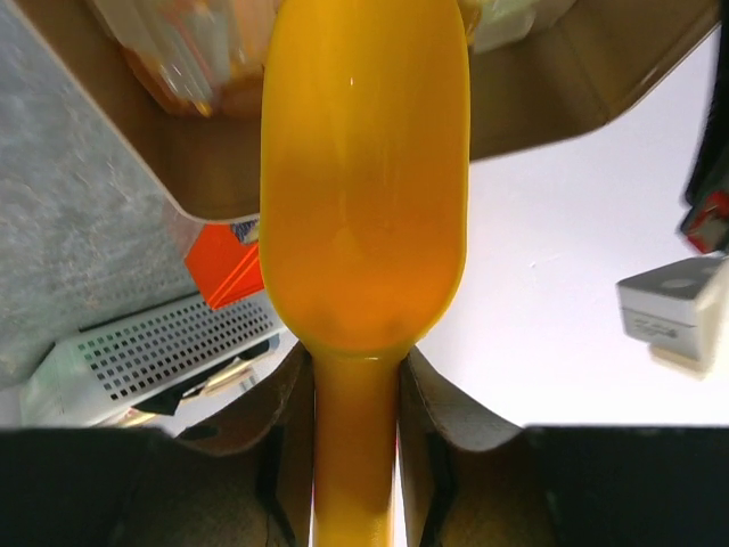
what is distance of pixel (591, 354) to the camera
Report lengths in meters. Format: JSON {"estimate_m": 0.536}
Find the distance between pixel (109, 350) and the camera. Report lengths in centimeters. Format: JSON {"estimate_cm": 50.0}
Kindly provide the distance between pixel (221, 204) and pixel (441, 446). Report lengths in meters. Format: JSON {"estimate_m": 0.135}
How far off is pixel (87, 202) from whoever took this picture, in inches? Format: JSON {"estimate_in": 10.5}
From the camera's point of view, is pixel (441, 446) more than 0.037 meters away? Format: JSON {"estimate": true}
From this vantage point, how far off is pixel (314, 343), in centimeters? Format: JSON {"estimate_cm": 10.5}
